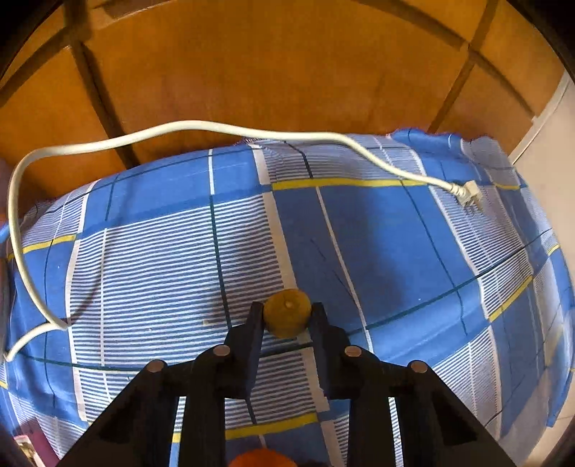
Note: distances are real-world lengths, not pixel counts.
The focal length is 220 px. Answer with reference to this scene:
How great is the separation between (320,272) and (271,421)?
0.095 meters

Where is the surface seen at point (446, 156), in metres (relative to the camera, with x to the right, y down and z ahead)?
(0.213, -0.125, 0.215)

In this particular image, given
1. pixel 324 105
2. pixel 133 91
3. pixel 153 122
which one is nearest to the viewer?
pixel 133 91

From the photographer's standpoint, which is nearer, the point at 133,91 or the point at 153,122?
the point at 133,91

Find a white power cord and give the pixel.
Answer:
(107,143)

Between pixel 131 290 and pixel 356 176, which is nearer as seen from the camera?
pixel 131 290

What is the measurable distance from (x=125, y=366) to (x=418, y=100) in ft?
1.187

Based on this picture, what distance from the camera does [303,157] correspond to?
0.166m

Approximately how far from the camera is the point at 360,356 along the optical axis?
0.074 metres

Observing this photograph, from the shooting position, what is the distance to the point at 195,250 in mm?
133

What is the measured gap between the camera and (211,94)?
14.2 cm

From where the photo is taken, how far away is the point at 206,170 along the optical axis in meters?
0.156

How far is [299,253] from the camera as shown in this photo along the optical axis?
0.138m

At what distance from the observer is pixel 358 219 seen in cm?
15.3

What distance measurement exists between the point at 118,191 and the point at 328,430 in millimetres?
235

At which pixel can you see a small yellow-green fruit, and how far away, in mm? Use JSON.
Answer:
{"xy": [287, 313], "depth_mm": 108}

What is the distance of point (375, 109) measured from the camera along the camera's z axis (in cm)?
18.9

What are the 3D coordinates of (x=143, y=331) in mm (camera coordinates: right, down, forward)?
(-86, 49, 108)

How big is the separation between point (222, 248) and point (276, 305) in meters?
0.052
